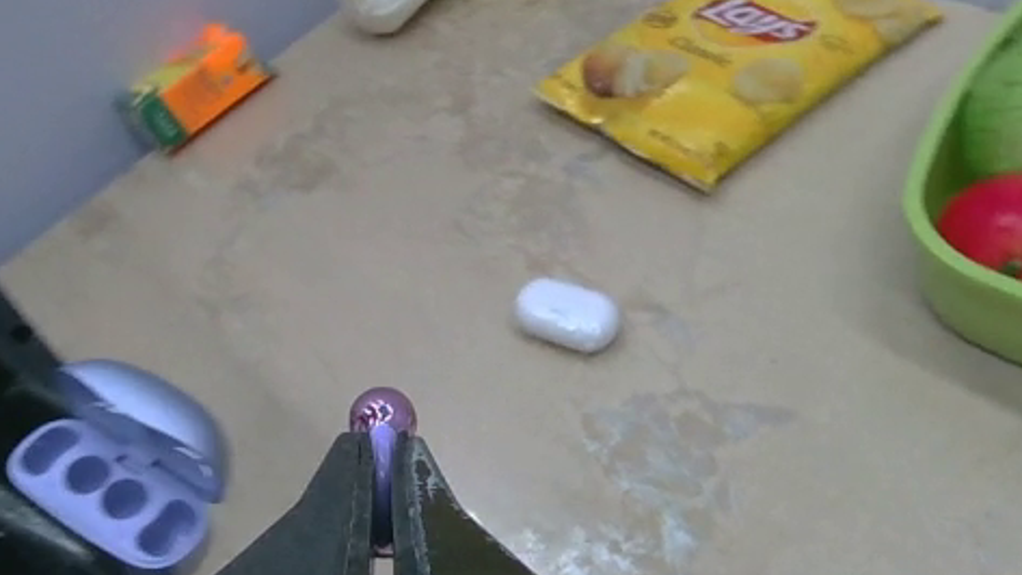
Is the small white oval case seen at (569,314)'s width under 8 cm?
Yes.
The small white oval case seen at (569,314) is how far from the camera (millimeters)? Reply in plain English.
Seen from the camera, the small white oval case seen at (569,314) lies at a depth of 518 mm.
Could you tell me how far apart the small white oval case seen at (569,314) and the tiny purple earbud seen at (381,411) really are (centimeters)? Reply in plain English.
The distance of the small white oval case seen at (569,314) from the tiny purple earbud seen at (381,411) is about 38.6 cm.
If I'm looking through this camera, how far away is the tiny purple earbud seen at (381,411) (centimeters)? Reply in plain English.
In this image, the depth of the tiny purple earbud seen at (381,411) is roughly 14.9 cm.
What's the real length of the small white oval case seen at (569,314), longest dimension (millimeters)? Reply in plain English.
From one end to the other, the small white oval case seen at (569,314) is roughly 67 mm.
